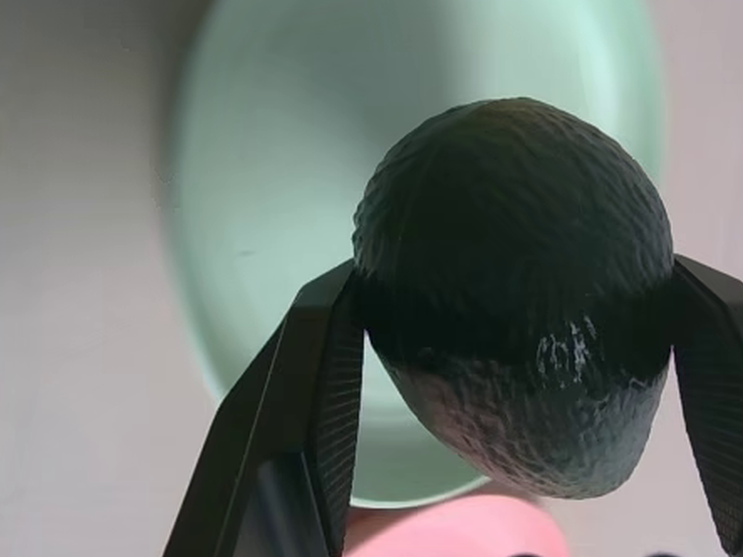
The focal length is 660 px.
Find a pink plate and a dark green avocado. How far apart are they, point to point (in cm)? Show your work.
Pink plate: at (488, 529), depth: about 24.4 cm
Dark green avocado: at (514, 240), depth: about 9.6 cm
Offset across the image: about 10.8 cm
Depth offset = 24.4 - 9.6 = 14.8 cm
Distance = sqrt(offset across the image^2 + depth offset^2) = sqrt(10.8^2 + 14.8^2) = 18.3 cm
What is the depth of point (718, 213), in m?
0.353
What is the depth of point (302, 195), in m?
0.181
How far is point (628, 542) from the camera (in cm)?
34.6
